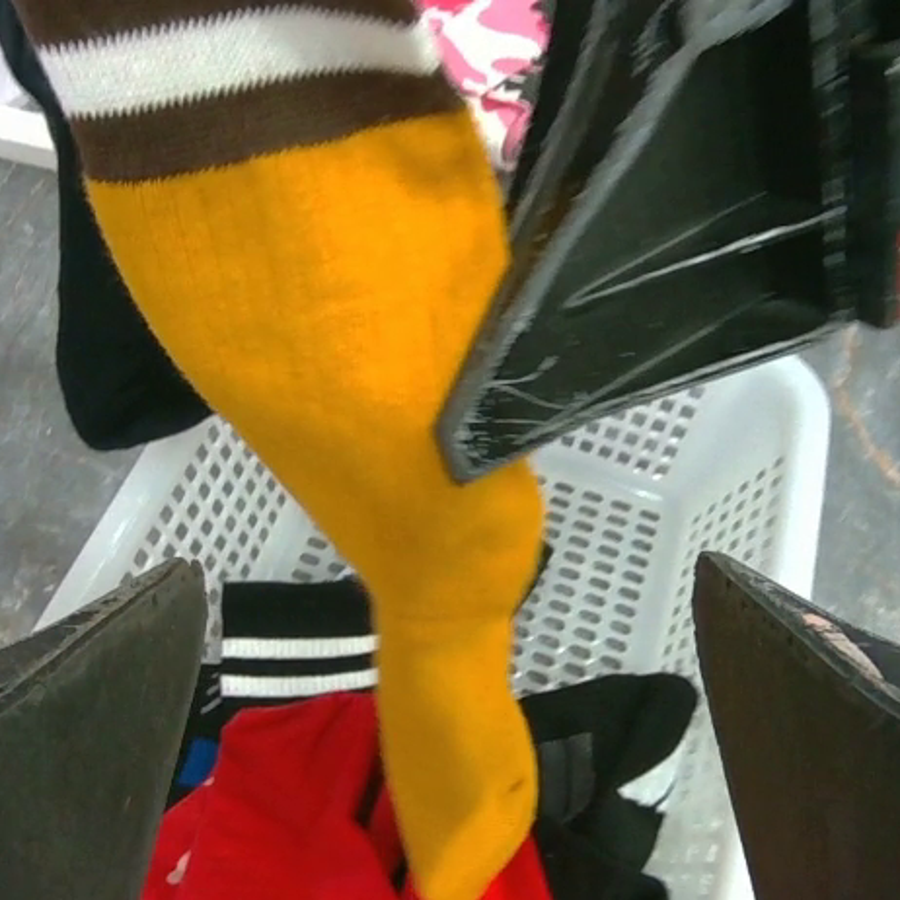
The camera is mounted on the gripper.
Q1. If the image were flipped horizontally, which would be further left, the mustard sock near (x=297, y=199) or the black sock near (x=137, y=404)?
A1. the mustard sock

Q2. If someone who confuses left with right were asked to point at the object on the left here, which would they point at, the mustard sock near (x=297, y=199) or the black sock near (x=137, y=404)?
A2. the mustard sock

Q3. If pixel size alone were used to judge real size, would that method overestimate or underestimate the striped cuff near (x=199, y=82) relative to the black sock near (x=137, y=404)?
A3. overestimate

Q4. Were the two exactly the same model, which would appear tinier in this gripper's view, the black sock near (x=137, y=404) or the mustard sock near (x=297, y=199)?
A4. the black sock

